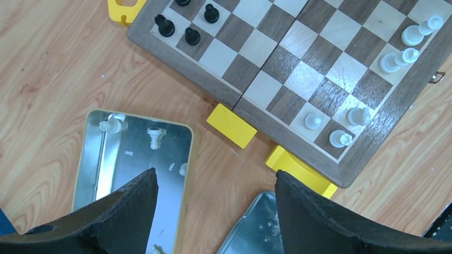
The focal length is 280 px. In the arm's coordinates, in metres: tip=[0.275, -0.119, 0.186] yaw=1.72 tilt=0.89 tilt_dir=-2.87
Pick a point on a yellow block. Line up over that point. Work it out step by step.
Yellow block: at (224, 120)
Going straight down, the gripper lands at: (238, 156)
Offset right in the picture ≈ -0.014 m
Offset up in the picture ≈ 0.041 m
Picture right, in the arm's axes = (cos(yaw), sin(yaw)) = (cos(1.72), sin(1.72)) = (-0.149, 0.989)
Picture up, in the arm's axes = (-sin(yaw), cos(yaw)) = (-0.989, -0.149)
Move = offset right * picture right + offset up * picture up = -0.014 * (-0.149, 0.989) + 0.041 * (-0.989, -0.149) = (-0.038, -0.020) m
New position = tip + move = (0.275, -0.119) + (-0.038, -0.020) = (0.237, -0.139) m
Distance to move = sqrt((-0.038)^2 + (-0.020)^2) = 0.043 m
Lined up already (within 0.02 m)? 0.043 >= 0.02, so no
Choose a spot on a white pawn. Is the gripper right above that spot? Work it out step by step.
White pawn: at (413, 35)
Going straight down, the gripper lands at: (238, 156)
Offset right in the picture ≈ 0.167 m
Offset up in the picture ≈ 0.122 m
Picture right, in the arm's axes = (cos(yaw), sin(yaw)) = (cos(1.72), sin(1.72)) = (-0.149, 0.989)
Picture up, in the arm's axes = (-sin(yaw), cos(yaw)) = (-0.989, -0.149)
Move = offset right * picture right + offset up * picture up = 0.167 * (-0.149, 0.989) + 0.122 * (-0.989, -0.149) = (-0.146, 0.147) m
New position = tip + move = (0.275, -0.119) + (-0.146, 0.147) = (0.129, 0.028) m
Distance to move = sqrt((-0.146)^2 + 0.147^2) = 0.207 m
Lined up (within 0.02 m)? 0.207 >= 0.02, so no
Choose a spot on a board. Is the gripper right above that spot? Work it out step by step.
Board: at (283, 59)
Going straight down, the gripper lands at: (238, 156)
Offset right in the picture ≈ 0.047 m
Offset up in the picture ≈ 0.103 m
Picture right, in the arm's axes = (cos(yaw), sin(yaw)) = (cos(1.72), sin(1.72)) = (-0.149, 0.989)
Picture up, in the arm's axes = (-sin(yaw), cos(yaw)) = (-0.989, -0.149)
Move = offset right * picture right + offset up * picture up = 0.047 * (-0.149, 0.989) + 0.103 * (-0.989, -0.149) = (-0.109, 0.031) m
New position = tip + move = (0.275, -0.119) + (-0.109, 0.031) = (0.166, -0.088) m
Distance to move = sqrt((-0.109)^2 + 0.031^2) = 0.113 m
Lined up (within 0.02 m)? 0.113 >= 0.02, so no
